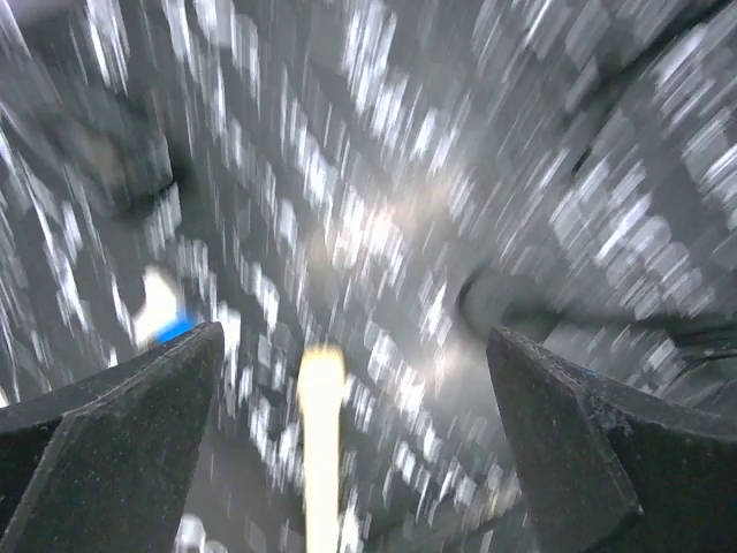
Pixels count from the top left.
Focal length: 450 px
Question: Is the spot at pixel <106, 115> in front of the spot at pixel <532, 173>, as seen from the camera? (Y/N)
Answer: Y

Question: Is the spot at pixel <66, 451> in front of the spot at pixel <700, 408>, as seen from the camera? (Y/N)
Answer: Y

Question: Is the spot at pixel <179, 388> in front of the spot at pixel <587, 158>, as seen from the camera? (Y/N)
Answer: Y

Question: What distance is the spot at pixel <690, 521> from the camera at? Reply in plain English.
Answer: 6.2 cm or so.

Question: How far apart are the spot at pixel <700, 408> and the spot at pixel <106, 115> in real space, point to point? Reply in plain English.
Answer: Around 69.6 cm.

